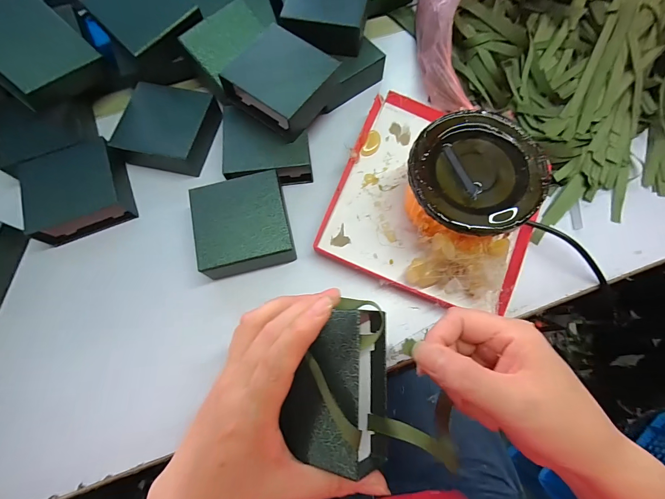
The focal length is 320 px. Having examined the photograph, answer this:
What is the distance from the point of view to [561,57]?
378mm

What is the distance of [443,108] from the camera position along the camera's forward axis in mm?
387

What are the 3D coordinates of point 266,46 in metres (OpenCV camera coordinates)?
(-0.070, -0.213, 0.331)

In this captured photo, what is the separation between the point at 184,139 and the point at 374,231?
0.754 feet

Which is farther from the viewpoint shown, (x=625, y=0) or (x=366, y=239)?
(x=625, y=0)

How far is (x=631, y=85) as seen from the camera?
1.154 feet

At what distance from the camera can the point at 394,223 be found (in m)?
0.340

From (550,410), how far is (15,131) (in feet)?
1.823

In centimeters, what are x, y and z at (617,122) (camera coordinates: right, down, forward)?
(31.6, -14.1, 35.0)

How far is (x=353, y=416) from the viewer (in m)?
0.180

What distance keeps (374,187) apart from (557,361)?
8.88 inches

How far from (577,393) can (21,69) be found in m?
0.551

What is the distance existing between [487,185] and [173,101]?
13.61 inches

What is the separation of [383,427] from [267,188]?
0.767 ft

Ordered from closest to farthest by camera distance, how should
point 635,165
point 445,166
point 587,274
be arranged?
point 445,166, point 587,274, point 635,165

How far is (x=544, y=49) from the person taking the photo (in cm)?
38.3

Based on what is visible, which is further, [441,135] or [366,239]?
[366,239]

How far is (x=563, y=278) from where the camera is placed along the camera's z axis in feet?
1.069

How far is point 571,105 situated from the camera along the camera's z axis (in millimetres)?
373

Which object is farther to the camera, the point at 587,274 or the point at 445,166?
the point at 587,274

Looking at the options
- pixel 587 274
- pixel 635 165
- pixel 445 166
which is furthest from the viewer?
pixel 635 165

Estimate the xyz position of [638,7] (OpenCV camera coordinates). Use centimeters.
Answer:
(35.0, -27.6, 36.1)

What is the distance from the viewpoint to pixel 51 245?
0.345m
